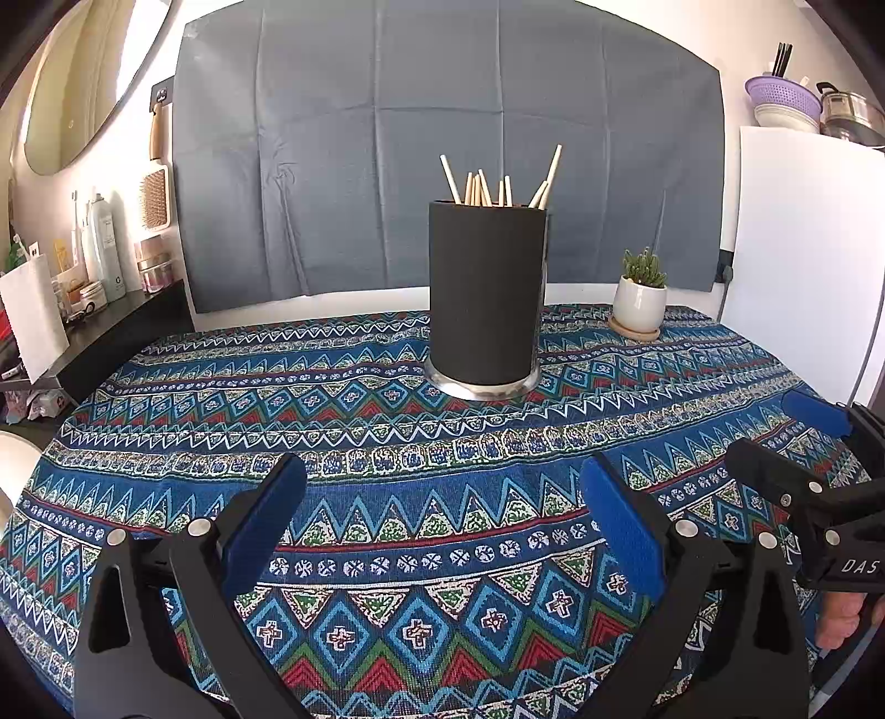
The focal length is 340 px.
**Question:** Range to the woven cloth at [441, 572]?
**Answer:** About 155 millimeters.

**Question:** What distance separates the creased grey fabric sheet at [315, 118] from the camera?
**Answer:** It's about 412 millimeters away.

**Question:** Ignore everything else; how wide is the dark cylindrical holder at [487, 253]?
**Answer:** I'd put it at 96 millimeters.

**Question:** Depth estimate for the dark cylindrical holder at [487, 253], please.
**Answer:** I'd say 245 millimeters.

